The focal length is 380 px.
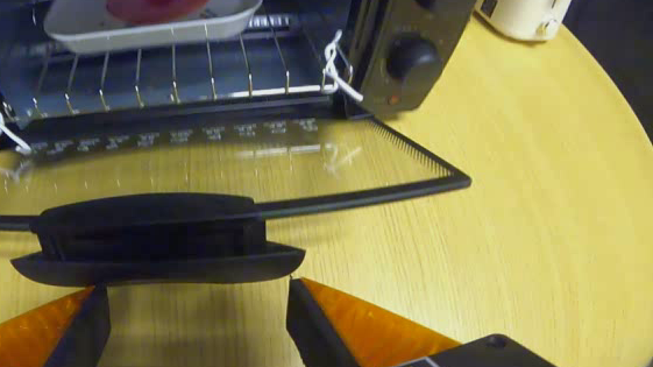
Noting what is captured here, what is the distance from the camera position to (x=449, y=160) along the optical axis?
0.28 metres

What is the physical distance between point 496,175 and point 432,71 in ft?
0.40

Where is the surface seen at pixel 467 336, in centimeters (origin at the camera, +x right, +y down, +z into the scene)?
(11.1, 12.4, 23.1)

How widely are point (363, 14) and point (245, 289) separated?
0.610 feet

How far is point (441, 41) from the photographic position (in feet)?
0.68

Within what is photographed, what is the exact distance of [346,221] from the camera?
241 millimetres

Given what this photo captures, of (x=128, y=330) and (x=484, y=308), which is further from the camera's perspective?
(x=484, y=308)

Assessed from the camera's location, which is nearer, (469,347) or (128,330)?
(469,347)

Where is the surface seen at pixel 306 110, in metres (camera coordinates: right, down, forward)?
(-0.012, -0.055, 0.245)

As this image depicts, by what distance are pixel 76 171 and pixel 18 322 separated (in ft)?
0.48

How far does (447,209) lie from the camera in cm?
26.2

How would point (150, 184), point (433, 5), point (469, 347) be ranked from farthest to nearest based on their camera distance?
point (150, 184), point (433, 5), point (469, 347)

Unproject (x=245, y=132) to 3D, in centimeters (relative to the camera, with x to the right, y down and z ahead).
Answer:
(-5.3, -3.9, 24.1)

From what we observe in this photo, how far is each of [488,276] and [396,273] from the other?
0.262 ft

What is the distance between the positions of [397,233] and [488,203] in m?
0.09

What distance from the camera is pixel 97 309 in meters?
0.12

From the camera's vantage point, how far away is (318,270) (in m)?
0.23

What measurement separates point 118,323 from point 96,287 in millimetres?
77

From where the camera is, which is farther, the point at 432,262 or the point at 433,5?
the point at 432,262

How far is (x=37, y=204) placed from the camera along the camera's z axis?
185mm

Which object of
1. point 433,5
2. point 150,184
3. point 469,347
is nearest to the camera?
point 469,347

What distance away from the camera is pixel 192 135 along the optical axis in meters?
0.23

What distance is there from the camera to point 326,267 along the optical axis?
0.746 feet
